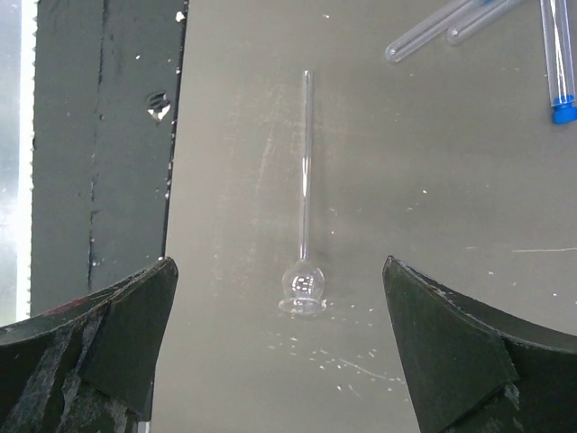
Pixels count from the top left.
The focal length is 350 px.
farther from lens, the spot at pixel (371,21) or the spot at pixel (140,263) ... the spot at pixel (140,263)
the spot at pixel (171,54) camera range ... 26.1 centimeters
distance from camera to the spot at pixel (255,256) ... 27.9 centimeters
real distance the spot at pixel (510,110) to the spot at pixel (459,96) ... 3.6 centimeters
the spot at pixel (576,93) range from camera ... 23.4 centimeters
estimated depth of the spot at pixel (510,110) ... 24.1 centimeters
